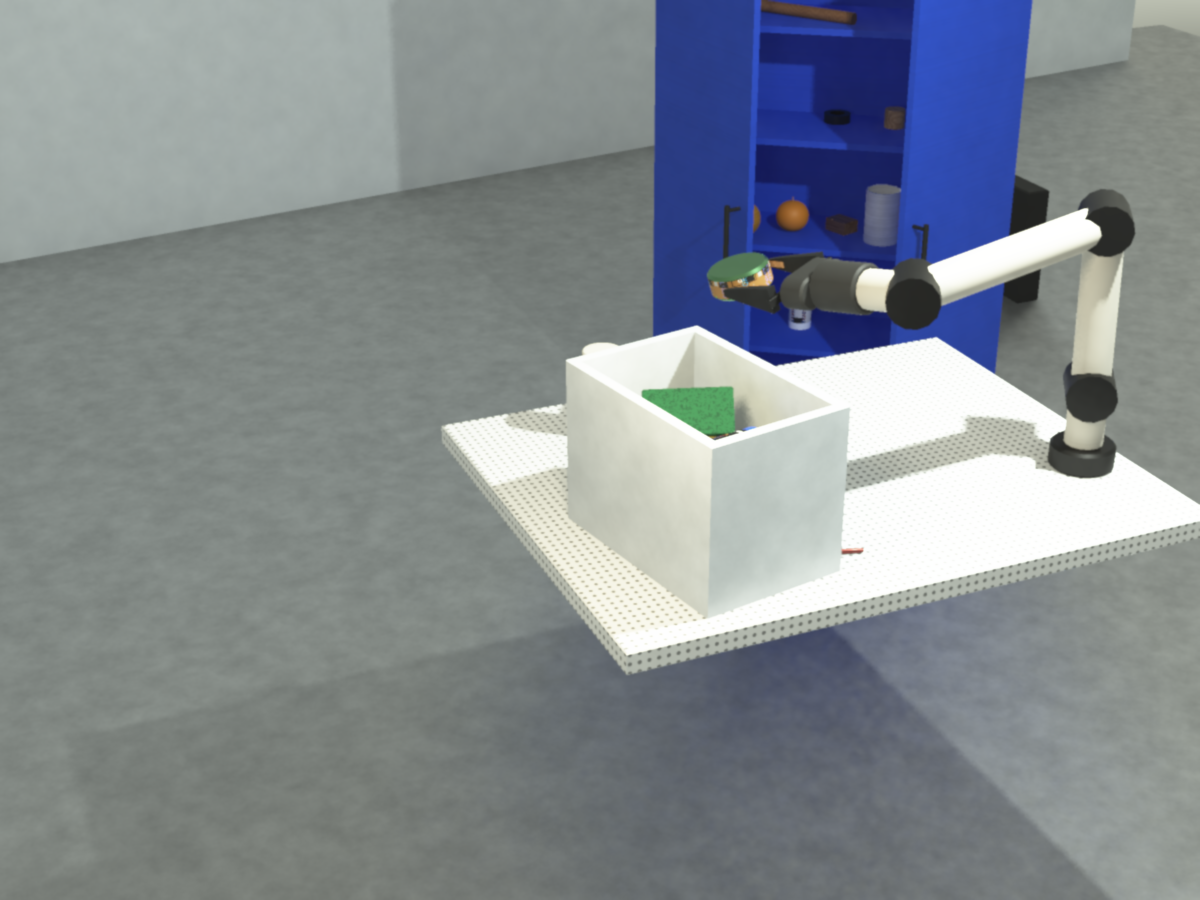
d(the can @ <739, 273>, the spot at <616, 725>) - 3.3 feet
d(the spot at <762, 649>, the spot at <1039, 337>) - 5.6 feet
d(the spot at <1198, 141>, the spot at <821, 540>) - 15.2 feet
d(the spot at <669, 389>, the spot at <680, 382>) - 0.4 feet
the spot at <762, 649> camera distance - 10.7 feet
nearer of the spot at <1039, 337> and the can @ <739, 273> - the can @ <739, 273>
